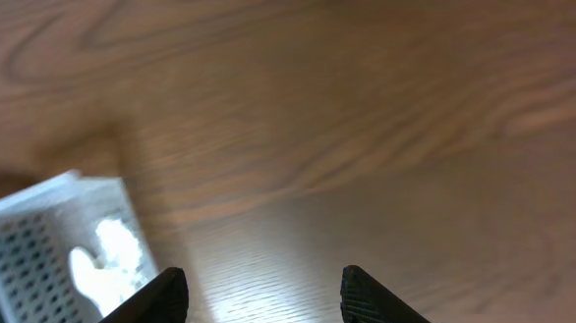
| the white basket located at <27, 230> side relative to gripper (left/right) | Left |
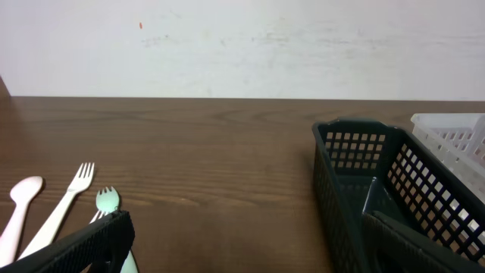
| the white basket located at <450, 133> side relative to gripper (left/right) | Right |
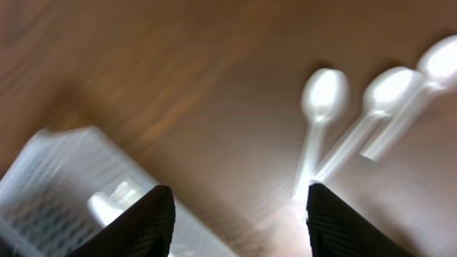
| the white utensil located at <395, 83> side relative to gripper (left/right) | Right |
